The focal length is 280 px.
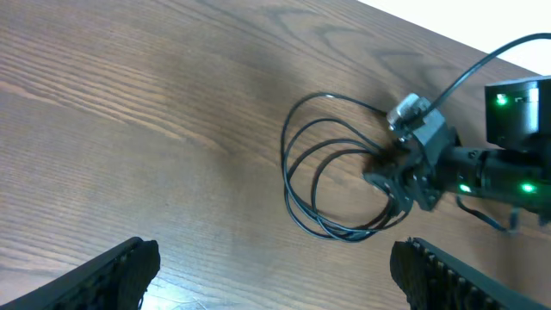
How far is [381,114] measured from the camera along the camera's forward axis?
468mm

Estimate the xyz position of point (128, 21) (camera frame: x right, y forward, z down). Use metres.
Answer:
(-0.219, 0.407, -0.196)

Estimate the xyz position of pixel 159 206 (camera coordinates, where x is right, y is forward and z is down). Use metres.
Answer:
(-0.150, 0.355, 0.065)

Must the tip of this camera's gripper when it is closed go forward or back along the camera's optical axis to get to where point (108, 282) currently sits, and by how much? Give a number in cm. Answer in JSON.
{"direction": "back", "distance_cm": 2.1}

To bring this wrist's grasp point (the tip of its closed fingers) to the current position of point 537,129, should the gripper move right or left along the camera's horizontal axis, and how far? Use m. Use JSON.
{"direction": "right", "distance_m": 0.233}

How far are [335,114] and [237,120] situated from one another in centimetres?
15.6

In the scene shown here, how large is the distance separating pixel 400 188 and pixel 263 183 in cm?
18.0

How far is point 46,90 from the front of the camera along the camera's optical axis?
1.177 ft

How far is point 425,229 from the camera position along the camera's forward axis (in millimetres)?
433

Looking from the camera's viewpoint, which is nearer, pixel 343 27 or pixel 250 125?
pixel 250 125

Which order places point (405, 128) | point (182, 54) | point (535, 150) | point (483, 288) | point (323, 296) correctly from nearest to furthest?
point (483, 288) → point (535, 150) → point (405, 128) → point (323, 296) → point (182, 54)

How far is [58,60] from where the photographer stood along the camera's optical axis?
0.371 m

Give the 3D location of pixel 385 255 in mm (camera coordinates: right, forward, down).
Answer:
(157, 407, 146)

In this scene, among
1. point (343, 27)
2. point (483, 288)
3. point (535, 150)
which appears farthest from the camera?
point (343, 27)

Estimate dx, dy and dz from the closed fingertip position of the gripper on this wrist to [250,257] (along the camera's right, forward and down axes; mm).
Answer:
(-34, 270, 99)

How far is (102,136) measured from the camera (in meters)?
0.360

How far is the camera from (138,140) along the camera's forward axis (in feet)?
1.209

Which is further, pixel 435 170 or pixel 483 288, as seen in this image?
pixel 435 170

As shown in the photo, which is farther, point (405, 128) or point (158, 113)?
point (158, 113)

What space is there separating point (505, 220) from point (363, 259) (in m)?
0.279

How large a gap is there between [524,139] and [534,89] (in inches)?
1.82

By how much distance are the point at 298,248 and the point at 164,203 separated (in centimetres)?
18.6

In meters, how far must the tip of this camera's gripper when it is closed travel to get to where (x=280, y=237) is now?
0.295

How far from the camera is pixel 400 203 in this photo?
0.368m

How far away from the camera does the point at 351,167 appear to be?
1.412ft

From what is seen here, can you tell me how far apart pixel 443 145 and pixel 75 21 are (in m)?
0.523

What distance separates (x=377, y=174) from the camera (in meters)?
0.383
